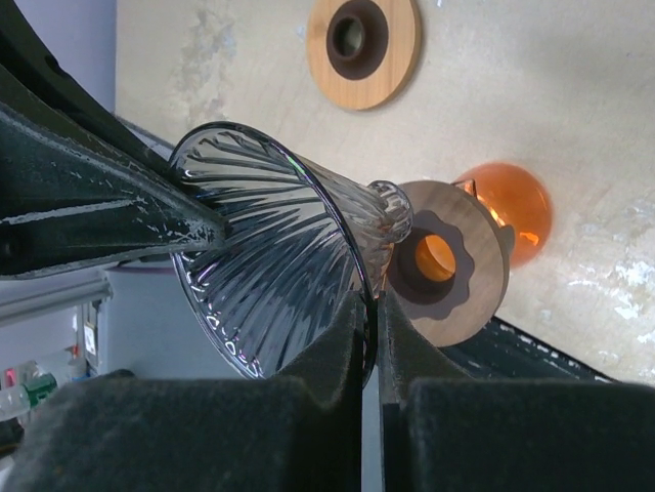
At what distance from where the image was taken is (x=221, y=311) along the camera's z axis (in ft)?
0.652

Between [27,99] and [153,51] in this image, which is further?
[153,51]

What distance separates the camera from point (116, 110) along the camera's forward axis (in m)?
0.695

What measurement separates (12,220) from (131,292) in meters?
0.648

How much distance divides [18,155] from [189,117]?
1.508ft

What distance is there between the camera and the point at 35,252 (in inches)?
6.97

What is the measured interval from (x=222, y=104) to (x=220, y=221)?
0.405 meters

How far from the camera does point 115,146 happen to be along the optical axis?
6.70 inches

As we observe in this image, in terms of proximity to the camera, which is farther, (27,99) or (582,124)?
(582,124)

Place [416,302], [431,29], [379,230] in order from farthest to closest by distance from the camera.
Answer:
[431,29]
[416,302]
[379,230]

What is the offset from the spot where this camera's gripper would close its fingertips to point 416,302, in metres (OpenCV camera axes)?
(0.039, 0.017, 0.119)

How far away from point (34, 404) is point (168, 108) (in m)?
0.769

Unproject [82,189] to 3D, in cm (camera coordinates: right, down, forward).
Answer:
(-8.7, -2.0, 16.9)

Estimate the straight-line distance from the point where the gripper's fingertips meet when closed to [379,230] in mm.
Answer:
39

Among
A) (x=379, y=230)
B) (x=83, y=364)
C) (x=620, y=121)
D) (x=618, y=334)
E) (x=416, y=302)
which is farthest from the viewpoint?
(x=83, y=364)

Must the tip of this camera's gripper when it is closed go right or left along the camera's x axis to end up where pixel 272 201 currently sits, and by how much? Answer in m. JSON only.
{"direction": "left", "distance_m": 0.037}

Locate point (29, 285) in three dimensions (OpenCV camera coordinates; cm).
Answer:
(-44.8, 6.0, 72.0)

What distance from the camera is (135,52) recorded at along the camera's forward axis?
63.6cm

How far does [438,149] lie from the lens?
0.385 m

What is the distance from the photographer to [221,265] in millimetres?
198

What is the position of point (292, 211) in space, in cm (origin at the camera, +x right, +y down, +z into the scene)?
(-1.4, -1.4, 18.4)

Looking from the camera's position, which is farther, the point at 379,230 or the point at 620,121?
the point at 620,121

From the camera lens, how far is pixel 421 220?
0.828 ft

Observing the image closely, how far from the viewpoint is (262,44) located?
489 mm

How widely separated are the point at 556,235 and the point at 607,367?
114mm

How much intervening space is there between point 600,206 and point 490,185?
3.33 inches

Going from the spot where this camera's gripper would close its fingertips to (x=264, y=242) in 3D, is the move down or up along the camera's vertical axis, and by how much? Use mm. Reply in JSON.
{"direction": "up", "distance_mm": 19}
